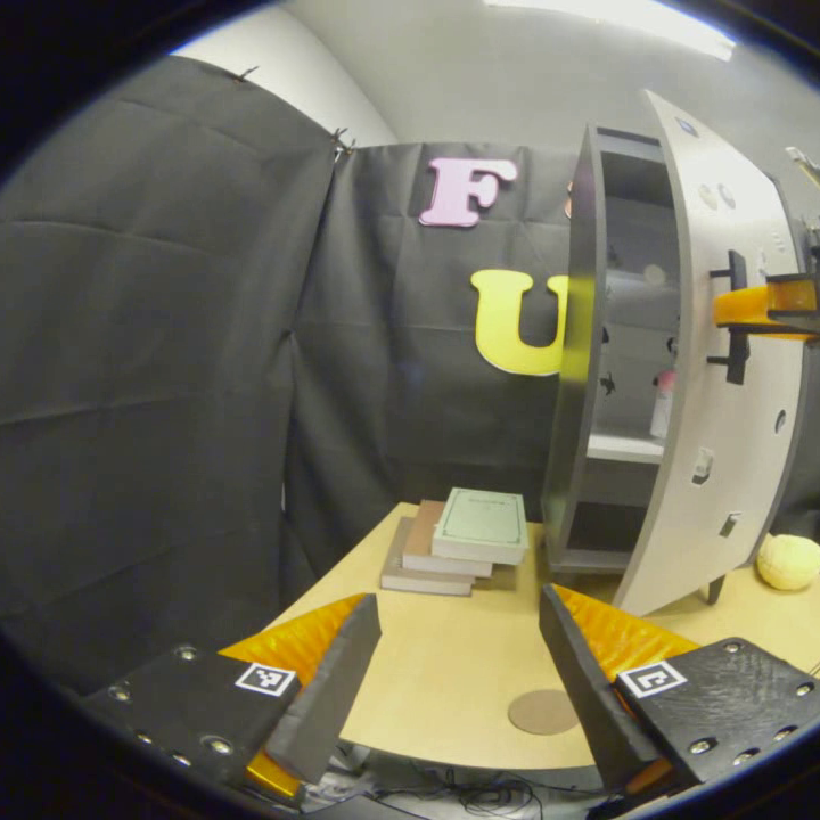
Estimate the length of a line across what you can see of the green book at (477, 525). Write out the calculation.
Physical span: about 16.9 cm
Edge pixels: (440, 521), (526, 531)
Span in pixels = sqrt((526 - 440)^2 + (531 - 521)^2) = 87 px
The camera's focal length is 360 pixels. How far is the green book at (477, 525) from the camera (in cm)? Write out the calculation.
Depth = focal length * physical span / span in pixels = 360 * 16.9 / 87 = 69.9 cm
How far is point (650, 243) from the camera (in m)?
0.702
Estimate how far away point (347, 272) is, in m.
0.957
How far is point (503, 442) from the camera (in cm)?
97.0
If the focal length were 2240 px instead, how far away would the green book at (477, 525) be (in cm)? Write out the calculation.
Depth = focal length * physical span / span in pixels = 2240 * 16.9 / 87 = 435.1 cm
